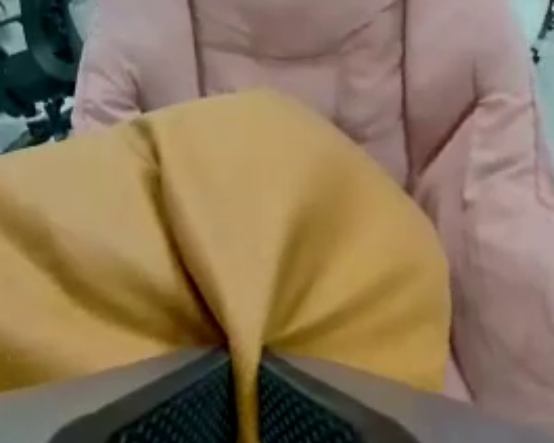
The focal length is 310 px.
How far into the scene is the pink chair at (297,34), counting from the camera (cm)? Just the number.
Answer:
44.0
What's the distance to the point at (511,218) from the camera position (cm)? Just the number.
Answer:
32.9
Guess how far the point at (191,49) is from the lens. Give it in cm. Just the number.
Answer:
42.9
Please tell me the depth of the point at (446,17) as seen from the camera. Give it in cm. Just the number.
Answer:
38.4
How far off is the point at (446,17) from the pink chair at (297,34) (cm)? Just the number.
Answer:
22.5
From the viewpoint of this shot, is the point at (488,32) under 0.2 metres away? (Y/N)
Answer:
N.
